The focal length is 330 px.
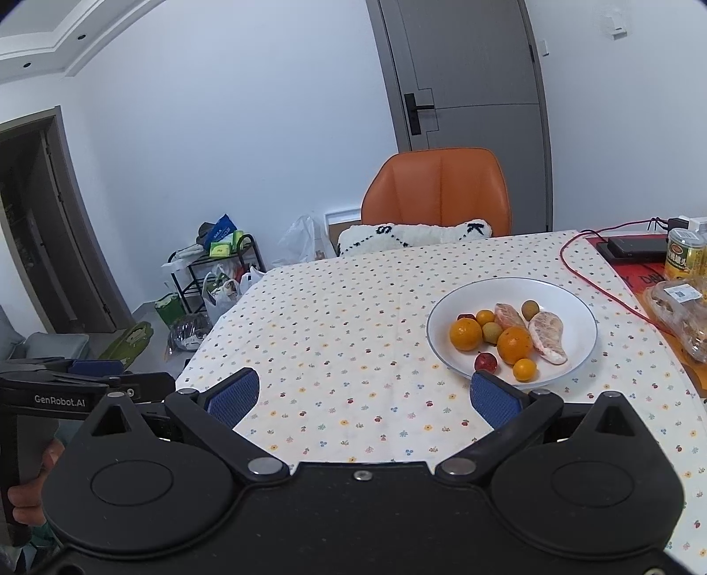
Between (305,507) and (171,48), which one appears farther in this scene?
(171,48)

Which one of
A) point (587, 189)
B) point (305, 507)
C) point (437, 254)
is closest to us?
point (305, 507)

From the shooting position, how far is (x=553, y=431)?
0.08 m

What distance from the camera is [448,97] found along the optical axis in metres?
1.50

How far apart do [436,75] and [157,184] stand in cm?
194.0

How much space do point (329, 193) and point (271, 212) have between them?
15.64 inches

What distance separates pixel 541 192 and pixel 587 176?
48.7cm

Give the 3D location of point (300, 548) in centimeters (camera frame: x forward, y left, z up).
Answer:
(3.7, 0.9, -3.7)

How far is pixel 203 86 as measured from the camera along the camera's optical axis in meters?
1.57

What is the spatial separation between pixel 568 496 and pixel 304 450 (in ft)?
1.00

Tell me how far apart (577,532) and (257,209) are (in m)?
2.12

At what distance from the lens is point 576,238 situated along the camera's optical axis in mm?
578

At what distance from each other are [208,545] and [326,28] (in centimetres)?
200.1

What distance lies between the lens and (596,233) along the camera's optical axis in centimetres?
57.9

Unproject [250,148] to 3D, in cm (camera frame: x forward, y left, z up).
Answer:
(176.6, 67.2, 86.4)

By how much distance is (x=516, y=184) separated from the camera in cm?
168.5

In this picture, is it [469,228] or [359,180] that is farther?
[359,180]

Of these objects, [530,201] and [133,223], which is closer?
[530,201]

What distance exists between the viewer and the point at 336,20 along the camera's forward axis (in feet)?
4.40

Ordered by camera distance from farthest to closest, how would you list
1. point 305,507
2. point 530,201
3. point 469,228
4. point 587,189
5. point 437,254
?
1. point 530,201
2. point 587,189
3. point 469,228
4. point 437,254
5. point 305,507

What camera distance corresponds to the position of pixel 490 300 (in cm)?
43.0

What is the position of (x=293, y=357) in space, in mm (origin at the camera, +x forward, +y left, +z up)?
(447, 96, -89)

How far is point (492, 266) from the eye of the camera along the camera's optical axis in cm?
55.1
